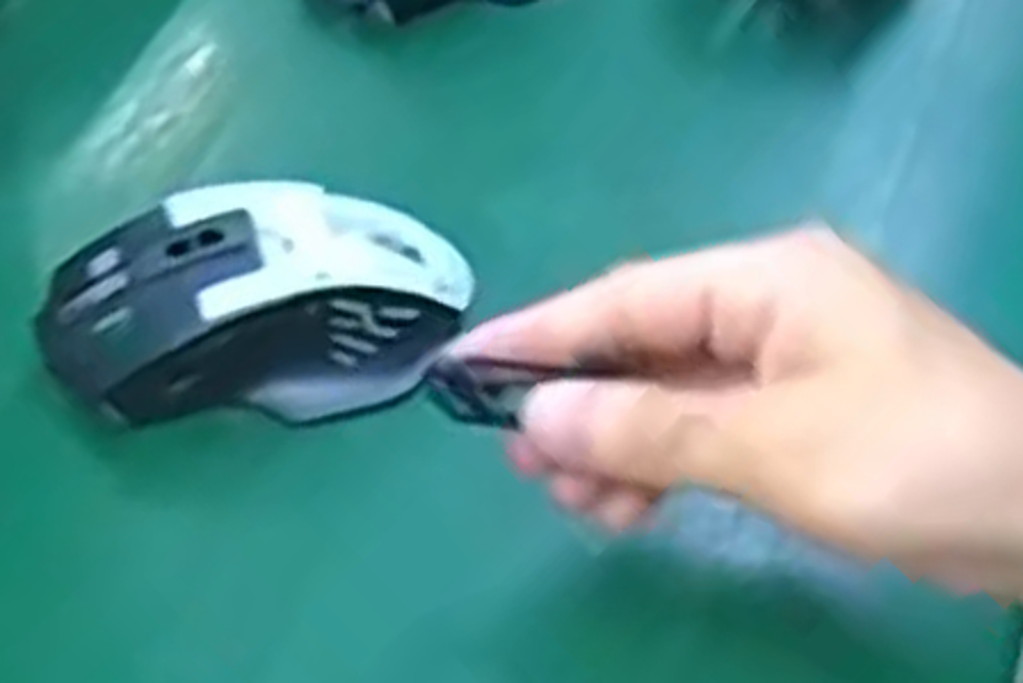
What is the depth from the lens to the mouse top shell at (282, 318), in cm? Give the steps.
Edges: (42, 301), (473, 301)
Physical span parallel to the image plane: about 11.9 cm
Apparent span = 473 - 42 = 431 px
Focal length: about 1590 px
Distance from the camera = focal length * physical span / apparent span = 1590 * 11.9 / 431 = 43.9 cm
